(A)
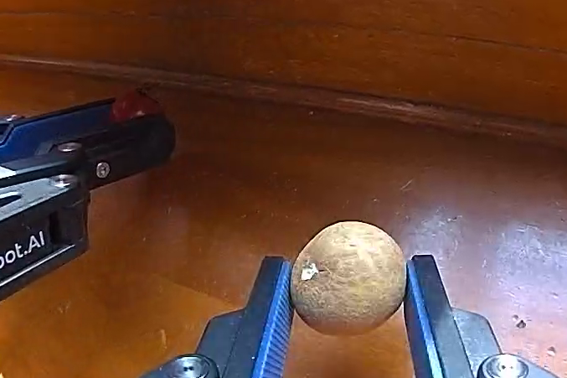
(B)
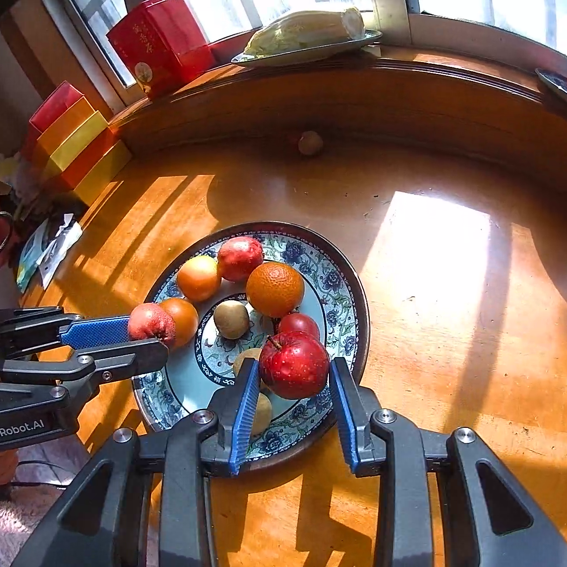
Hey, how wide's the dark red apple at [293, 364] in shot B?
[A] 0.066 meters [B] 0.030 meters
B
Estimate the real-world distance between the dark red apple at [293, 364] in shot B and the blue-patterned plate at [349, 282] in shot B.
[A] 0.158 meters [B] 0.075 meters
B
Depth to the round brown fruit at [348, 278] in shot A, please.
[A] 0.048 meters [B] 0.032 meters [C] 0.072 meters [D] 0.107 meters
D
